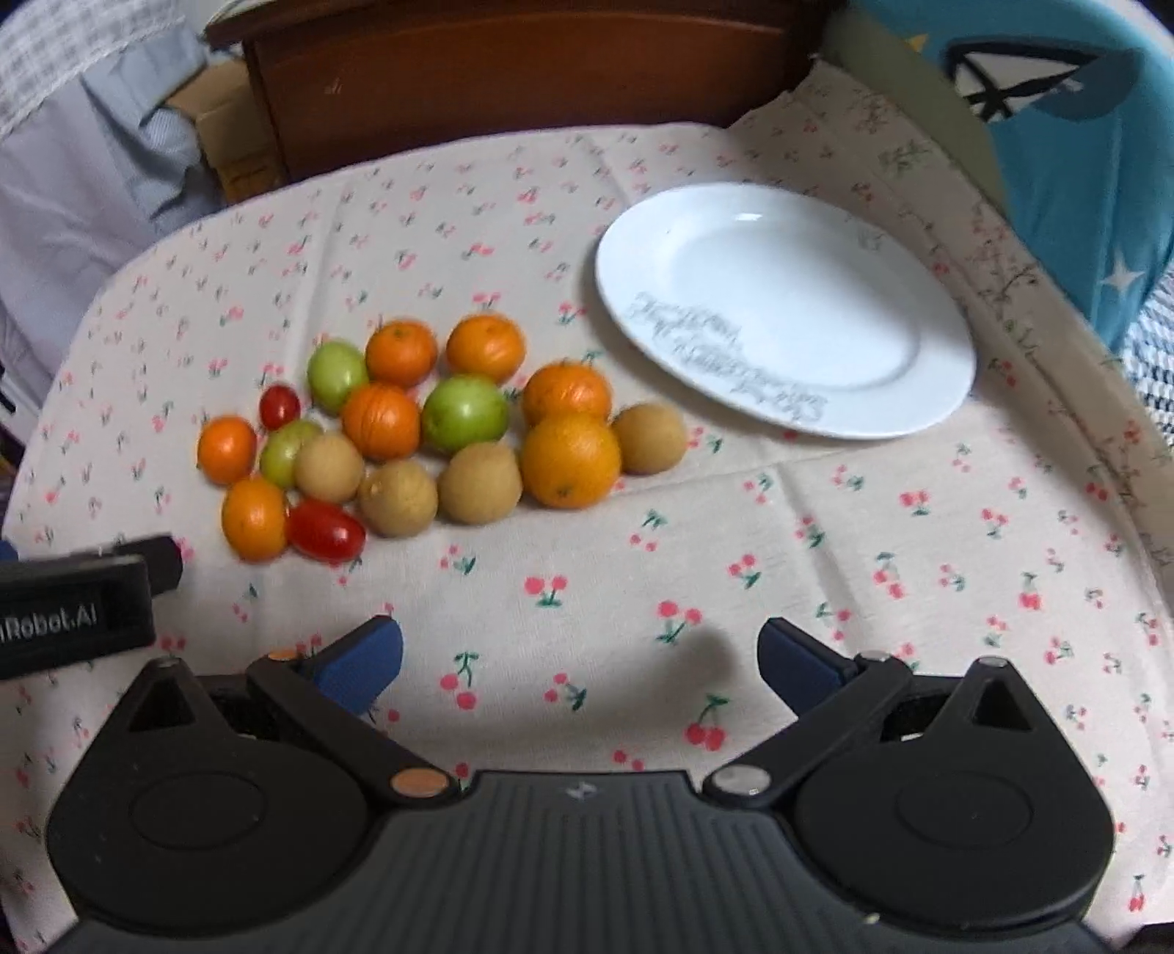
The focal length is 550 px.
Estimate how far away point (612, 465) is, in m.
0.179
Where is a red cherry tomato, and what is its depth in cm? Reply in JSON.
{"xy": [320, 531], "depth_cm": 17.2}
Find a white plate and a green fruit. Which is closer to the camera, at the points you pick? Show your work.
White plate: at (776, 303), depth ≈ 25.2 cm
Green fruit: at (467, 409), depth ≈ 18.9 cm
Comparison: 18.9 < 25.2
Closer: green fruit
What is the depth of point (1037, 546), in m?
0.179
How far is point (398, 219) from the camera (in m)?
0.298
